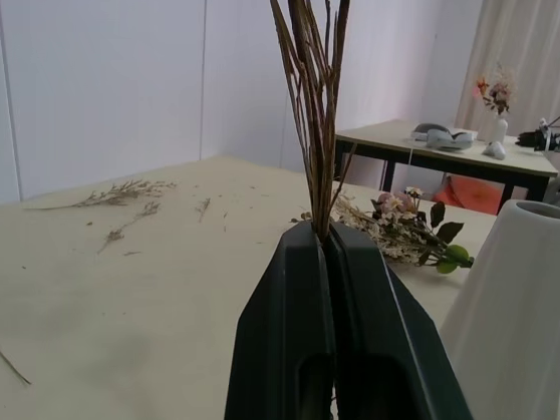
The depth of pixel (x=204, y=234) is 52.8 centimetres.
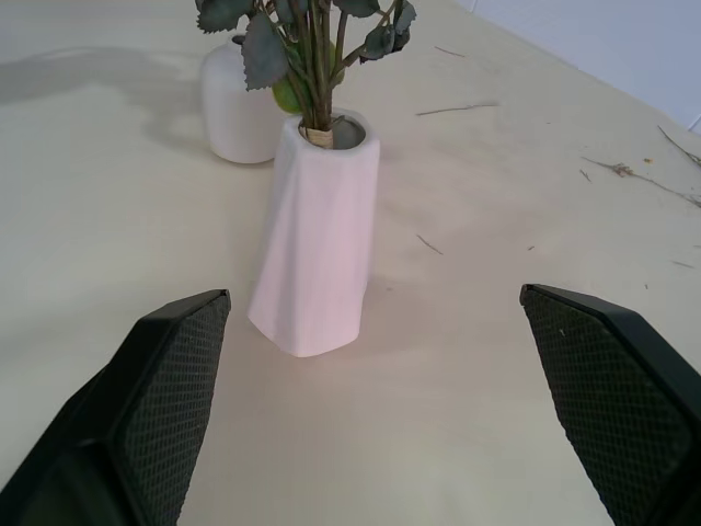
The depth of pixel (x=291, y=353) is 27.5 centimetres.
